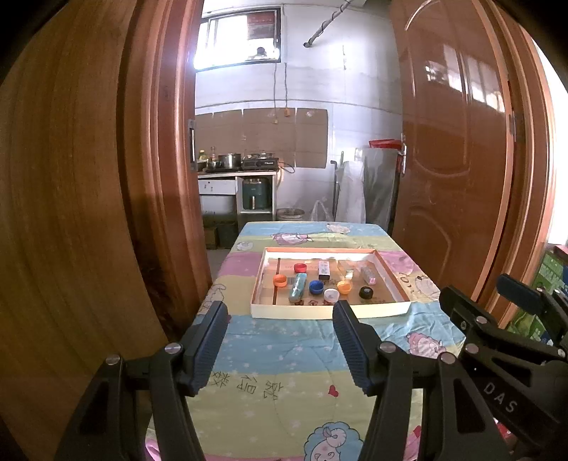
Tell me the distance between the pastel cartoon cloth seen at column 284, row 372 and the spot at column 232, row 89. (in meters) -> 2.51 meters
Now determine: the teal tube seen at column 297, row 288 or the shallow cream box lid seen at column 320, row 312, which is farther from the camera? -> The teal tube
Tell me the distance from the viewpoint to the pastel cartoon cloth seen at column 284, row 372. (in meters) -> 0.27 meters
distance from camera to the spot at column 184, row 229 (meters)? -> 0.35 meters
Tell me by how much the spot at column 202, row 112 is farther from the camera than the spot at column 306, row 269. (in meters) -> 1.45 meters
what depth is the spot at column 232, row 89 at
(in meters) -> 1.85 meters
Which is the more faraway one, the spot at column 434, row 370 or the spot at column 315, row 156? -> The spot at column 315, row 156
